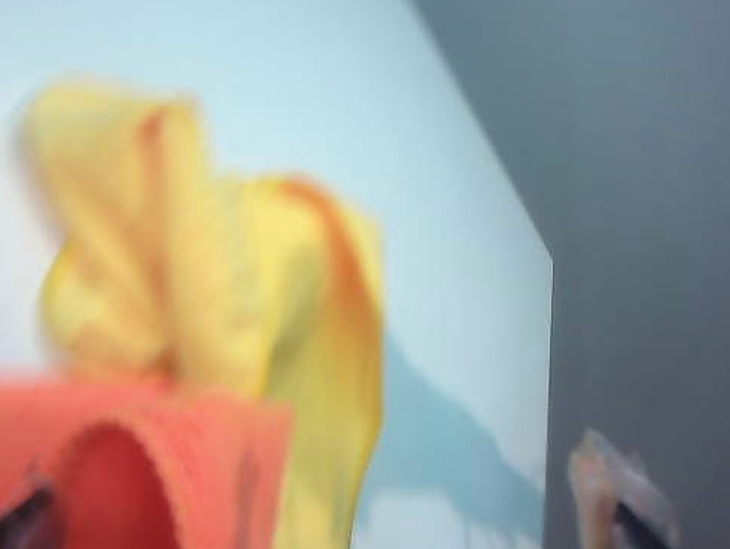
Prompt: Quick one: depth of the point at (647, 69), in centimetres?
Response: 105.8cm

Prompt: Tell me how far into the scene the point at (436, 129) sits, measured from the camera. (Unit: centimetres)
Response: 79.5cm

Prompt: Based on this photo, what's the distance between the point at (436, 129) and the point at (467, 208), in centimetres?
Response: 10.6cm

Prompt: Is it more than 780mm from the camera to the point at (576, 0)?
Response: yes

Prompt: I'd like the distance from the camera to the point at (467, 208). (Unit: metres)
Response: 0.763m

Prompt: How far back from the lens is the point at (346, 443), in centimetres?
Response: 34.5cm

